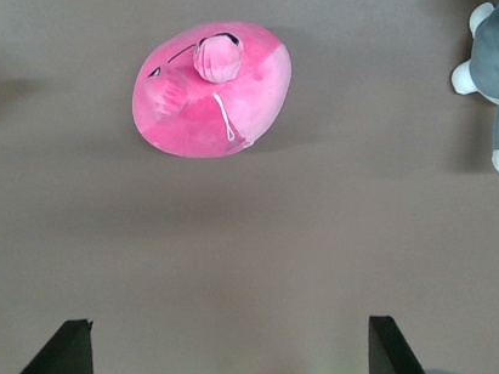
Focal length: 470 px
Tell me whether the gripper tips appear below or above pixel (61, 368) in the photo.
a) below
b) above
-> b) above
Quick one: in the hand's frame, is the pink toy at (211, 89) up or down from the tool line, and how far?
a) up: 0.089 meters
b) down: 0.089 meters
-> a) up: 0.089 meters
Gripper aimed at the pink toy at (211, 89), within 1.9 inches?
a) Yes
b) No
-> b) No
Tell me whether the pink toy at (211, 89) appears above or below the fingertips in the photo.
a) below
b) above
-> b) above
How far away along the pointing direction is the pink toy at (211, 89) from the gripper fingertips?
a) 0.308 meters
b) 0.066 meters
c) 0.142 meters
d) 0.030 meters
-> a) 0.308 meters
